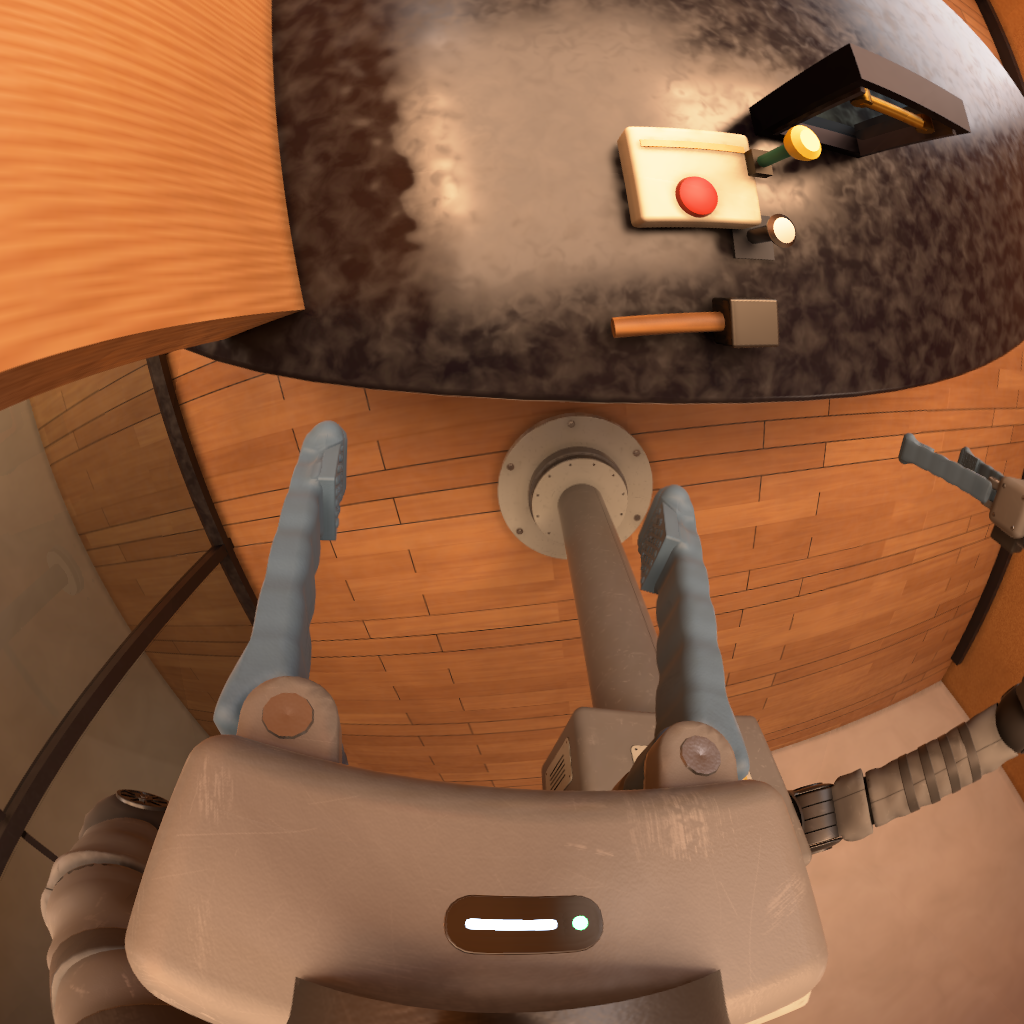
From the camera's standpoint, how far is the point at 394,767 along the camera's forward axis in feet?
7.827

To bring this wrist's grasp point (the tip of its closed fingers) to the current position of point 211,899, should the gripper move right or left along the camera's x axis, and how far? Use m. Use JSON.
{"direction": "left", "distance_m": 0.030}

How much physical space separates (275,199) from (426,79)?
0.907ft

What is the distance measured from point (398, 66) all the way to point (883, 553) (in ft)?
8.401

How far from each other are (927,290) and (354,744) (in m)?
3.098

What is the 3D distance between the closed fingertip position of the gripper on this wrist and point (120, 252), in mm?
376

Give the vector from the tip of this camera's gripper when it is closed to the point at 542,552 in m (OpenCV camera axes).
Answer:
(0.116, 0.159, 1.415)

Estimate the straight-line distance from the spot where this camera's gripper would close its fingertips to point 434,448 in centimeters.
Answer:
133.0

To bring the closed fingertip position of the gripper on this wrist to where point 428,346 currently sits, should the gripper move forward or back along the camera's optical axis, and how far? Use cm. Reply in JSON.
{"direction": "forward", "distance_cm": 40.6}

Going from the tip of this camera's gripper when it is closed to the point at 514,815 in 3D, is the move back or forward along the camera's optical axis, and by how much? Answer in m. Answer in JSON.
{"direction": "back", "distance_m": 0.128}

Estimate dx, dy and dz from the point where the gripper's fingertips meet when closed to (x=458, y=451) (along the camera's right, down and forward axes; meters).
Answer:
(-0.177, -0.194, 1.293)

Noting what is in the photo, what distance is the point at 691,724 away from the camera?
0.077 meters

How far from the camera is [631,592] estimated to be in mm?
870

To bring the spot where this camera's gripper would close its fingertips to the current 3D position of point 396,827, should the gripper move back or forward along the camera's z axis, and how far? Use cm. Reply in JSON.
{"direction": "back", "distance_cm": 13.3}

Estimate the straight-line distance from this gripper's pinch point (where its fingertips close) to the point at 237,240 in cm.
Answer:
48.5

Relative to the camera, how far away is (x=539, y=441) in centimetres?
140.4

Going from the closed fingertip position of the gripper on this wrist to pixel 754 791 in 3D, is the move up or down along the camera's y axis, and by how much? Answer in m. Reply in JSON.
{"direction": "down", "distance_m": 0.058}

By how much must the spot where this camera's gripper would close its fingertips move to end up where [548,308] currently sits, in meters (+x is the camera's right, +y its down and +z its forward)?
(0.055, -0.269, 0.382)

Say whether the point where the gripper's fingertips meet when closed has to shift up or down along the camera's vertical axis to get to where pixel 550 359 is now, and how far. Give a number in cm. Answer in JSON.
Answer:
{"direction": "up", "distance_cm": 20.4}

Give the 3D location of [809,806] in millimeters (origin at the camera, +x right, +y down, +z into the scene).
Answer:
(429, 425, 428)
